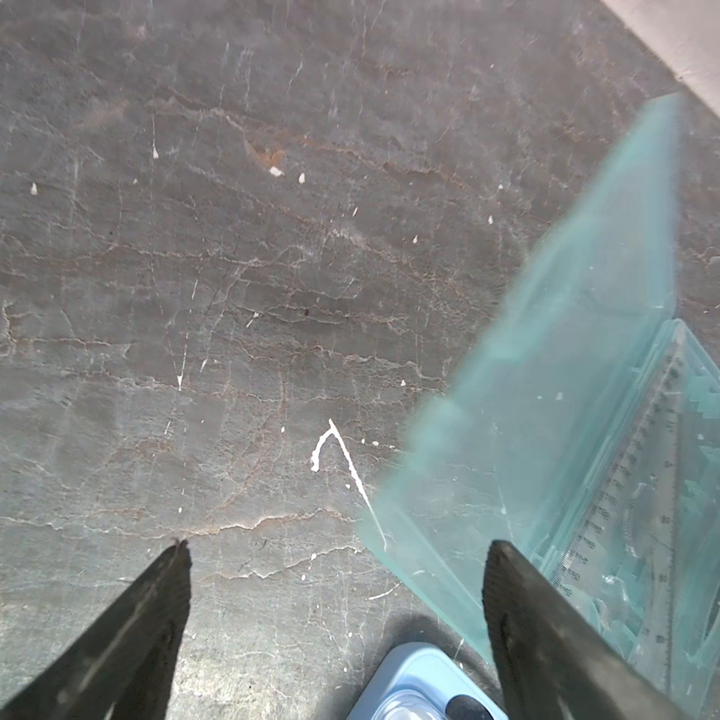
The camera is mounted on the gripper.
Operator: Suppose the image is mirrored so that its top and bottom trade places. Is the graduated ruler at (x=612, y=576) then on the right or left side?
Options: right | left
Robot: right
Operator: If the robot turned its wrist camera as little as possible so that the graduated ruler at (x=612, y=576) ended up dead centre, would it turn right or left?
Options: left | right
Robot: right
